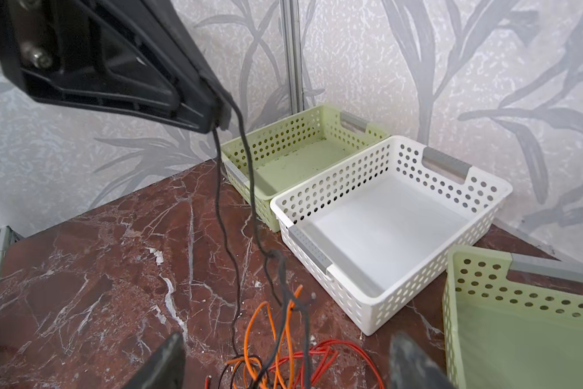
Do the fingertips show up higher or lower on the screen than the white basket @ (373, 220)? lower
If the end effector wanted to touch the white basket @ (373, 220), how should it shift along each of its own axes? 158 mm to the right, then 198 mm down, then 352 mm forward
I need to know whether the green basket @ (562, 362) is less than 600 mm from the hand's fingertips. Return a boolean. true
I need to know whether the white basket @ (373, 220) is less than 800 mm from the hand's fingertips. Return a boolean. true
